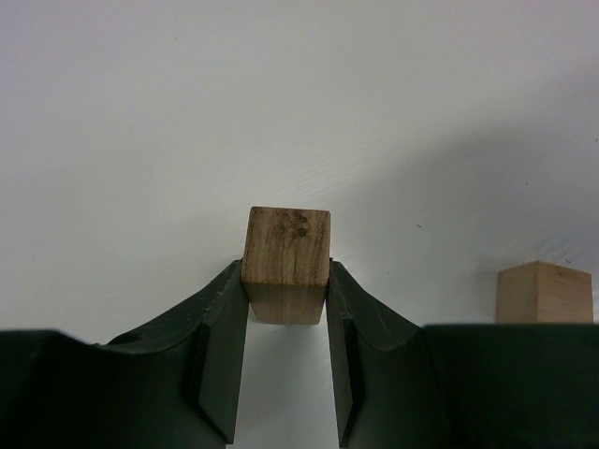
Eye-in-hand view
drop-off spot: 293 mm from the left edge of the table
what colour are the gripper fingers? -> the gripper fingers are black.
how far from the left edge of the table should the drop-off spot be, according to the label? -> the label puts it 293 mm from the left edge of the table.
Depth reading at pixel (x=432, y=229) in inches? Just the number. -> 8.0
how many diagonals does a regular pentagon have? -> a regular pentagon has five diagonals.
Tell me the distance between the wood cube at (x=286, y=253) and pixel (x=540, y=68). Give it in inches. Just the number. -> 9.6
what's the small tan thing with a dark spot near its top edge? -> a wooden block
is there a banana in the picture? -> no, there isn't.
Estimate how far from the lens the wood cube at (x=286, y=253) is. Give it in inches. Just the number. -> 5.0
